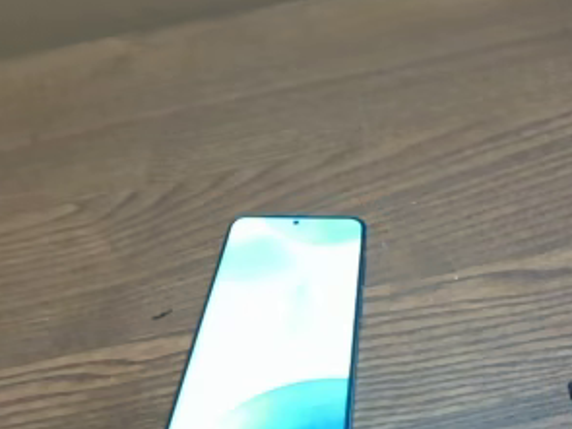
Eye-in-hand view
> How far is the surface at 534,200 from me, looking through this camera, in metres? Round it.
Estimated at 0.35 metres.
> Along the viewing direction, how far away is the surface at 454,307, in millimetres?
Depth: 304 millimetres.
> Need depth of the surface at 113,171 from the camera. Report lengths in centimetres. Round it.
42 centimetres from the camera.
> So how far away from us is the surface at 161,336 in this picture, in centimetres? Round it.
Estimated at 31 centimetres.
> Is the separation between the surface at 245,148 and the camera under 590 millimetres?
yes
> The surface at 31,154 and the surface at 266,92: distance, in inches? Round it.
Best guess: 7 inches.
